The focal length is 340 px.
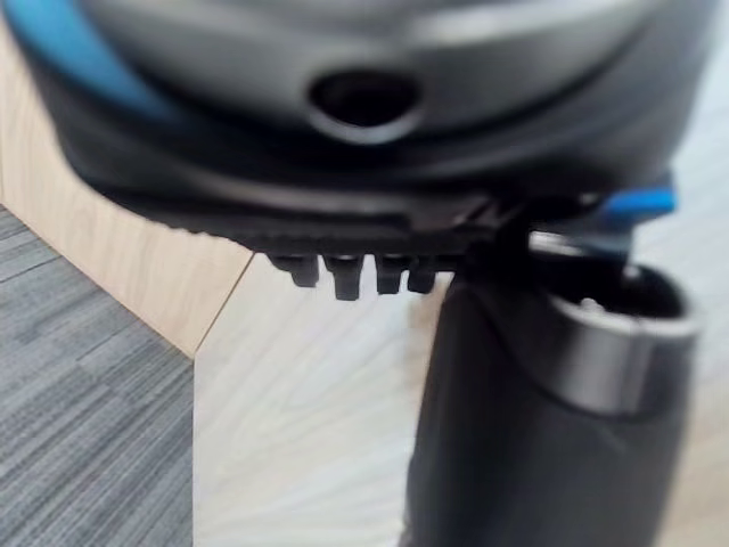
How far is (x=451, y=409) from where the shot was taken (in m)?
0.057

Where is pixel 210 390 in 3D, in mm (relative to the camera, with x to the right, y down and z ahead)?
(-274, 154, 546)

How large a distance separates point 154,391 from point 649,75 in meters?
0.700

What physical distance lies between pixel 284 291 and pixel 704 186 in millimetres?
368

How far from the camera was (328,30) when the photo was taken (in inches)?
1.46

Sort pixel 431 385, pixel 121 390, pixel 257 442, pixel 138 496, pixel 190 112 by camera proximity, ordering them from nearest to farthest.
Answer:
pixel 190 112 < pixel 431 385 < pixel 257 442 < pixel 138 496 < pixel 121 390

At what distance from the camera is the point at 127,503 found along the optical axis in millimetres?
479

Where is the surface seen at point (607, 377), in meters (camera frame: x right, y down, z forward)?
(0.032, 0.012, 0.048)

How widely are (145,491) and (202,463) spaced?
81mm

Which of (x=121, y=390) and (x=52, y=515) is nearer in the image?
(x=52, y=515)

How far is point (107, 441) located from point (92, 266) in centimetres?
28.8

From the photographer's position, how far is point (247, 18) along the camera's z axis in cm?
3.6

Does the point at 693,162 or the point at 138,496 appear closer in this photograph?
the point at 693,162

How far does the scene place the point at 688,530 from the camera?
12.1 centimetres

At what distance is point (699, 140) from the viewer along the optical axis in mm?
130

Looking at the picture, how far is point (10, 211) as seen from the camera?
564 millimetres

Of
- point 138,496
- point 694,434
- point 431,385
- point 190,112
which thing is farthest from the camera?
point 138,496

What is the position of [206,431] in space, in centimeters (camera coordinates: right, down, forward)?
(-27.3, 21.5, 53.4)

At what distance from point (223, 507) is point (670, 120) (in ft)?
1.848

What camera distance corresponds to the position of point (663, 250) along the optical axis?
0.138m

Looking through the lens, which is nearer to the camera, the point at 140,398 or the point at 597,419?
the point at 597,419

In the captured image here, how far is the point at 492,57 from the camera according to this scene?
36 millimetres
